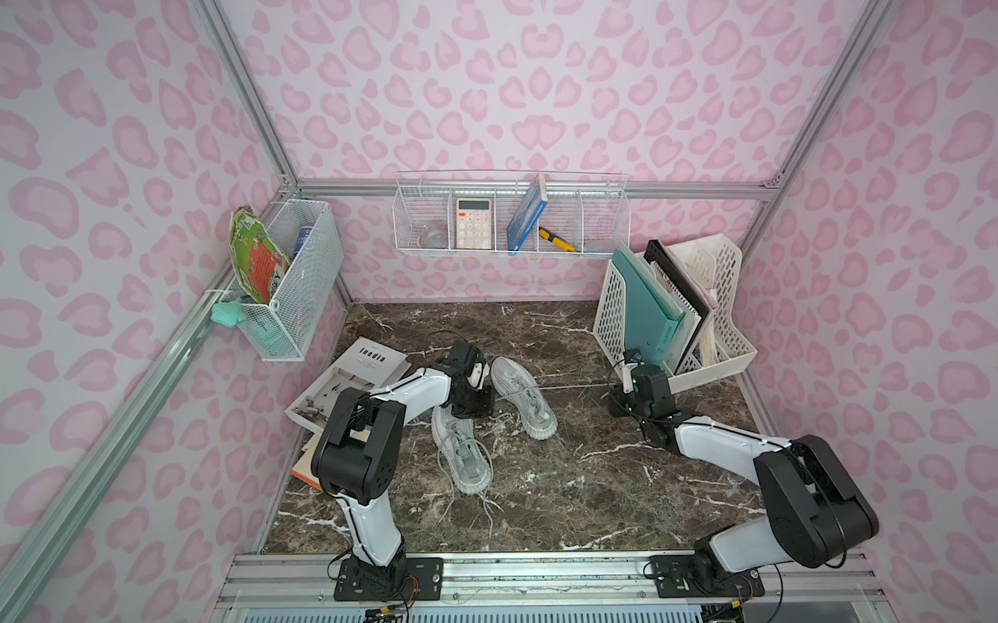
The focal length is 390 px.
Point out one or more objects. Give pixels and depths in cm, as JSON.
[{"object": "white wire side basket", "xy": [285, 329], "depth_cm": 74.5}, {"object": "clear glass bowl", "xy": [432, 239], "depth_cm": 95.8}, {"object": "blue book in shelf", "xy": [528, 212], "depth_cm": 90.3}, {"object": "mint green hook clip", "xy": [229, 314], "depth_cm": 63.9}, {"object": "black clipboard folder", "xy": [656, 252], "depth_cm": 91.0}, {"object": "white pink calculator", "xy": [473, 216], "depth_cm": 96.4}]
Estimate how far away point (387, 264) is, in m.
1.169
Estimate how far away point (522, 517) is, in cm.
82.5
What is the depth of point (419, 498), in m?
0.851
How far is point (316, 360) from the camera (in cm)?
110.7
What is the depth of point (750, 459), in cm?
50.8
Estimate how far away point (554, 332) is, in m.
1.152
